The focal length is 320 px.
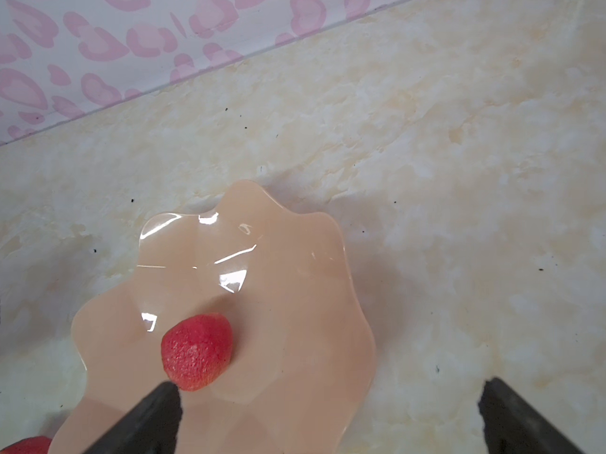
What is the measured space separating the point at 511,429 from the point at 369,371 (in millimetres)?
124

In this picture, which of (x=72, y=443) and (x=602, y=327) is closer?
(x=602, y=327)

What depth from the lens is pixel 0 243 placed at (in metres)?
0.491

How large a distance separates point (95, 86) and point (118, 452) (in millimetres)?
651

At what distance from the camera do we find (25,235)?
1.578ft

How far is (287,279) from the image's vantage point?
0.967 feet

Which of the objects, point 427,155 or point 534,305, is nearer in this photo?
point 534,305

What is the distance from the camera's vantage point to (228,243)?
317mm

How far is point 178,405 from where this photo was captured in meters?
0.099

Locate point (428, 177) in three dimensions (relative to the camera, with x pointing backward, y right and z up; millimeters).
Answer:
(-311, 128, 48)

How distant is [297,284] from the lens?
0.289 metres

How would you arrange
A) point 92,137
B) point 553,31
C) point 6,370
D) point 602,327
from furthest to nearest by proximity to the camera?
point 92,137, point 6,370, point 553,31, point 602,327

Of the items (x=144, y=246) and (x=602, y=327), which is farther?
(x=144, y=246)

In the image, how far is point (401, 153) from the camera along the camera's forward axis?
0.333 meters

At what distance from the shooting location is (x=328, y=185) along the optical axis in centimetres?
34.6

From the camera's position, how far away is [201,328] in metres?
0.264

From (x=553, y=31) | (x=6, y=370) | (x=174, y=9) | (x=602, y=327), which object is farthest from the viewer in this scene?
(x=174, y=9)

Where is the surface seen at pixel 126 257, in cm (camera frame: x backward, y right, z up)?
(-39.8, -20.8, -3.3)

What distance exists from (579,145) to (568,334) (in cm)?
16.5

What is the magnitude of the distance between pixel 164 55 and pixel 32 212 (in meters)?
0.297

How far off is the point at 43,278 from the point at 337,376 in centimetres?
40.5

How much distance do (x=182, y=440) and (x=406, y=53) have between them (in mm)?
450

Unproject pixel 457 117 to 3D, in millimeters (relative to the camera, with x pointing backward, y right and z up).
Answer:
(-329, 168, 112)
